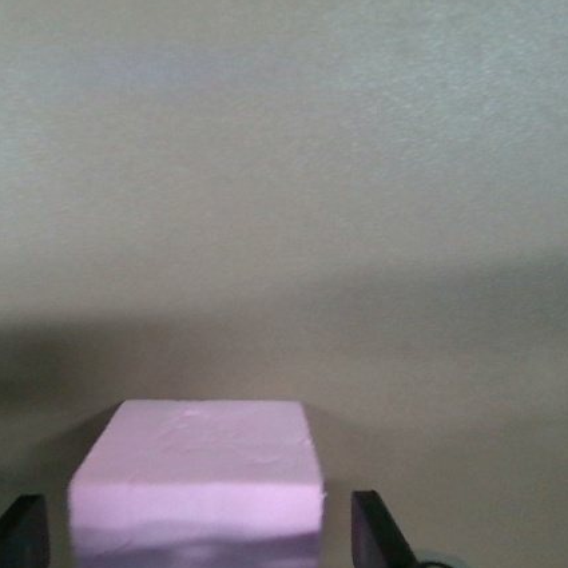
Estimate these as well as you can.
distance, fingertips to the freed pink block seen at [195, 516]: 3.3 cm.
